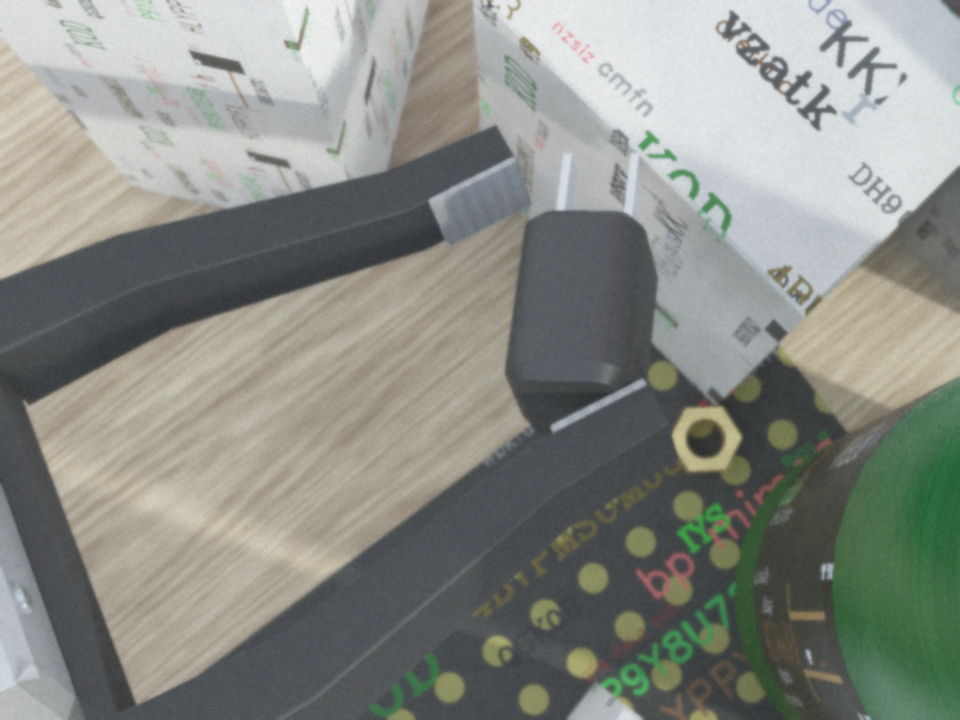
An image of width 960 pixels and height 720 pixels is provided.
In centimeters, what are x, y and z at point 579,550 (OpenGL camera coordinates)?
(2.6, -5.0, -51.3)

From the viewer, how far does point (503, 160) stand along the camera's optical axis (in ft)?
1.198

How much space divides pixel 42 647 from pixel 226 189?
0.633 feet

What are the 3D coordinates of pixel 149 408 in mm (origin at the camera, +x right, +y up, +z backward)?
(-87, -13, -520)

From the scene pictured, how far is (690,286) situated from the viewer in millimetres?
422

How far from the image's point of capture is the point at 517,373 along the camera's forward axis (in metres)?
0.339

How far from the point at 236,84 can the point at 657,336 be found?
16.0 centimetres

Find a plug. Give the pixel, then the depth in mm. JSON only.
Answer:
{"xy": [581, 305], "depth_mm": 340}

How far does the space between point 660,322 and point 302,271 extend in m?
0.136

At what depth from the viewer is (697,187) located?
0.364 meters

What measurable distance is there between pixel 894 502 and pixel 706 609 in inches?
8.04

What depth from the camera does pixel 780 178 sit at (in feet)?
1.195

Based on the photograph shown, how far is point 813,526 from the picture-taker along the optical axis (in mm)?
392

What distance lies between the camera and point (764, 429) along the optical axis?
516 millimetres

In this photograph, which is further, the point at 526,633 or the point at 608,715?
the point at 526,633

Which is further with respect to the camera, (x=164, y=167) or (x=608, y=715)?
(x=164, y=167)

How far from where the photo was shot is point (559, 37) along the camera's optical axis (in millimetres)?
368

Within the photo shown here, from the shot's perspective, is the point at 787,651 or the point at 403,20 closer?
the point at 787,651
